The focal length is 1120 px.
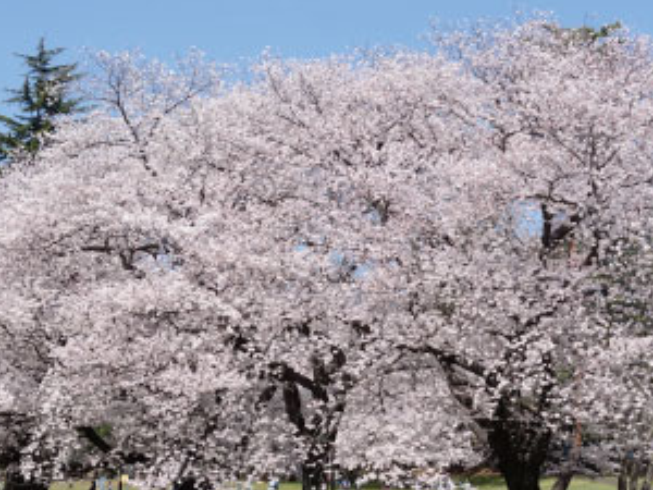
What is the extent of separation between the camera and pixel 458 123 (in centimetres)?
3471

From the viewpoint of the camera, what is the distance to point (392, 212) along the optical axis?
1267 inches

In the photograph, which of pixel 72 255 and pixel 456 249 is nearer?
pixel 456 249

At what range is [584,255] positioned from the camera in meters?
31.5

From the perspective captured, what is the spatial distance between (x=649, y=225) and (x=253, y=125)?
12.6 meters

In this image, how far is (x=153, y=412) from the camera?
3229 cm

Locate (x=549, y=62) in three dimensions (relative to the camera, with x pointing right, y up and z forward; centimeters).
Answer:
(668, 548, 3328)

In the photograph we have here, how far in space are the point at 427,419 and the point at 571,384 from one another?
13.4ft

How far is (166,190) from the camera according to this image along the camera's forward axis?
34425mm

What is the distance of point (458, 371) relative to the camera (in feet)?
107

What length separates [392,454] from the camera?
29666 mm

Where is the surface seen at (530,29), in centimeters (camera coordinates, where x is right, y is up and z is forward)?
(654, 692, 3578)

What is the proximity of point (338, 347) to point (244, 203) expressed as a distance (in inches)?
239

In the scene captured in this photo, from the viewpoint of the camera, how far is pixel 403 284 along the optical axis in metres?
30.6

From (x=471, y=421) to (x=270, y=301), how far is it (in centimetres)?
711

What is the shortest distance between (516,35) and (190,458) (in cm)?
1641

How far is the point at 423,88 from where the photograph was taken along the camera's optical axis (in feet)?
111

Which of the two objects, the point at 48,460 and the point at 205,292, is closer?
the point at 205,292

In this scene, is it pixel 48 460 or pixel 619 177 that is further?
pixel 48 460

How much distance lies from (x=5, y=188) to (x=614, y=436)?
24424 millimetres

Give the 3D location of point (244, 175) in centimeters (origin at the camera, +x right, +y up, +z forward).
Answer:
(-245, 212, 3494)
